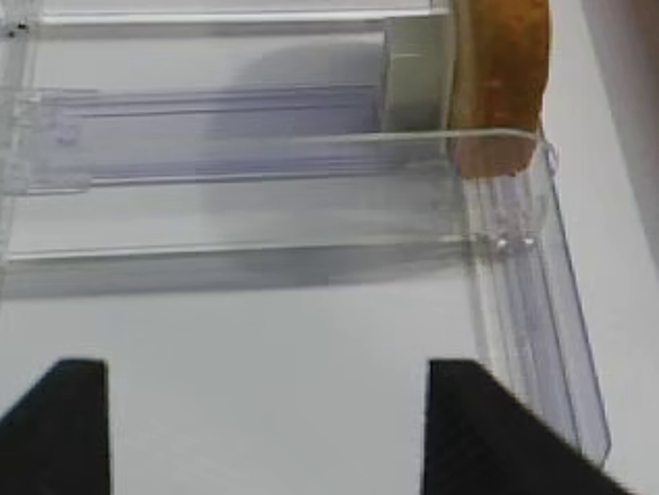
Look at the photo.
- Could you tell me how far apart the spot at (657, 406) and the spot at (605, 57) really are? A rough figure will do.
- ~133mm
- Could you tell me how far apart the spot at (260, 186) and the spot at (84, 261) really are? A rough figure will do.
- ~63mm
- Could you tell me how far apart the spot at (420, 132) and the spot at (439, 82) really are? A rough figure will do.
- ~26mm
